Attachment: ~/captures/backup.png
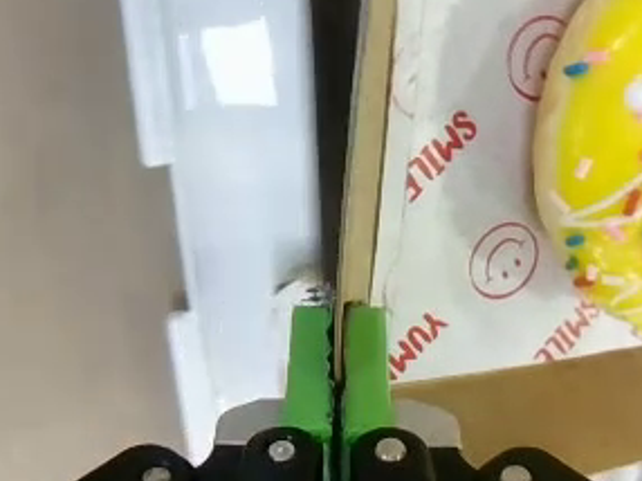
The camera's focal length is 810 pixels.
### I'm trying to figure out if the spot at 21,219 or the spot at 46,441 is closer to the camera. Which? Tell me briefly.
The spot at 21,219 is in front.

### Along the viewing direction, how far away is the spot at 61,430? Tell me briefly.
Depth: 562 mm.

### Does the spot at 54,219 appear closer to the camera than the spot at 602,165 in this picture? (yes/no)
no

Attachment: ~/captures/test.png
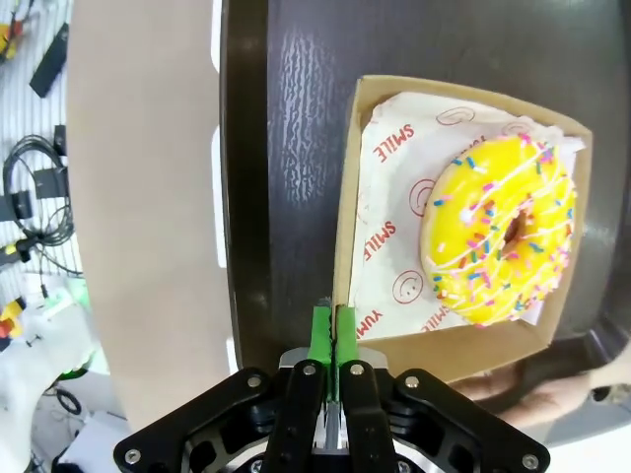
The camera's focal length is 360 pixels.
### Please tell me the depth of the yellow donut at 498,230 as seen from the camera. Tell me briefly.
About 141 mm.

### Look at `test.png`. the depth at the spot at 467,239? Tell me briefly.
Around 138 mm.

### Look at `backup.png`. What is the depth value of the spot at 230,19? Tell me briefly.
It's roughly 436 mm from the lens.

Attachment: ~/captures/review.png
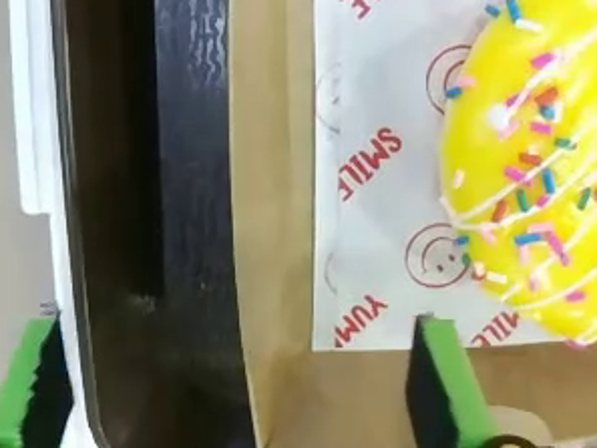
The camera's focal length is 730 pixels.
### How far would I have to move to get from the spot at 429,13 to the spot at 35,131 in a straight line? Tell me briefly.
Around 248 mm.

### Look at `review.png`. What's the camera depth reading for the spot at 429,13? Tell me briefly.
It's 188 mm away.

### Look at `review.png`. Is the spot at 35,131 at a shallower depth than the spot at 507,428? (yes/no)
no

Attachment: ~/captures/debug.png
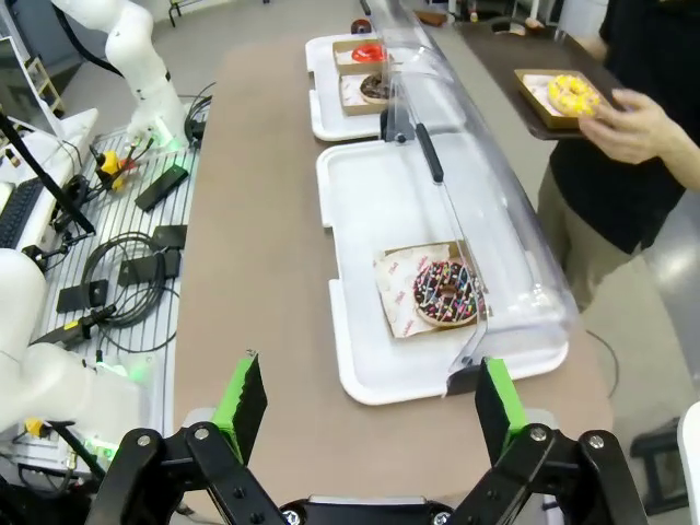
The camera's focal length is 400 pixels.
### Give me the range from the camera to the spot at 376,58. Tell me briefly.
852 mm, roughly.

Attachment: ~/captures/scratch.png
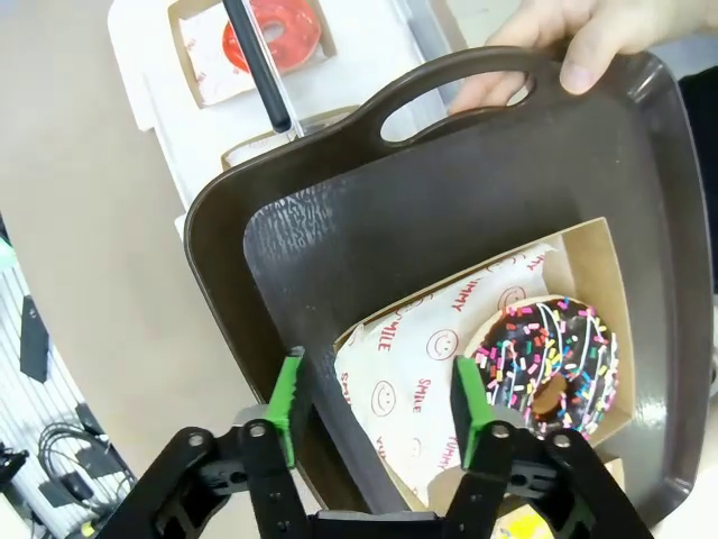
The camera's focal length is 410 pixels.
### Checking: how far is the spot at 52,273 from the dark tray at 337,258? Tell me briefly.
Around 405 mm, point to point.

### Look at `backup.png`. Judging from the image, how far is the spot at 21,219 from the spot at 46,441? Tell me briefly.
Around 179 mm.

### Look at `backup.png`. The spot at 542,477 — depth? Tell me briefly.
105 mm or so.

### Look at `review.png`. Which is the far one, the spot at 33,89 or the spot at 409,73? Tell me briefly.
The spot at 33,89 is deeper.

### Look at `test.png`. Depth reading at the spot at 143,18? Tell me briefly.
354 mm, roughly.

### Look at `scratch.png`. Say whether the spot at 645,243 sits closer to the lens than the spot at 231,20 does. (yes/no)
no

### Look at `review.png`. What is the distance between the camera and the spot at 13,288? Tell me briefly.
425 mm or so.

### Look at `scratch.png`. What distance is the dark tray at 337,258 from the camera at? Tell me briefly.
Somewhere near 213 mm.

